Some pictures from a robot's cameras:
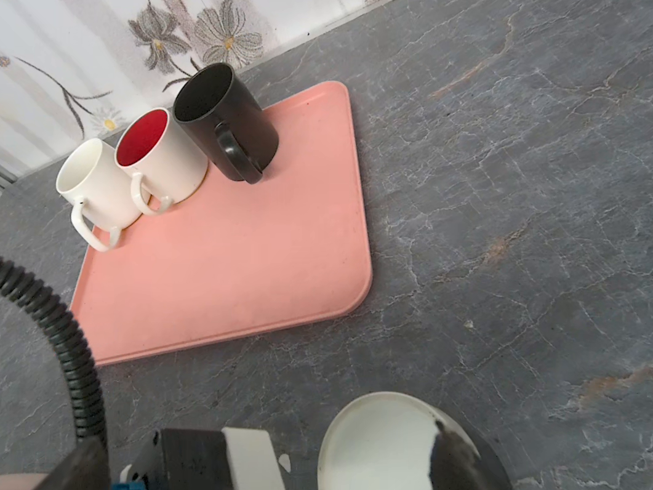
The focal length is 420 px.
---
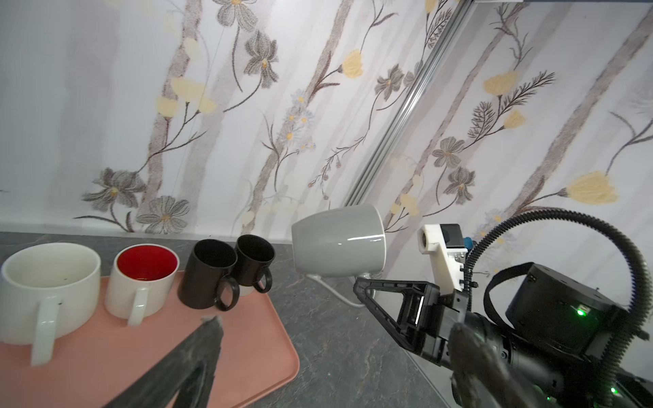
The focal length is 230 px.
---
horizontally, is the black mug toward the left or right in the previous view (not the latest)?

left

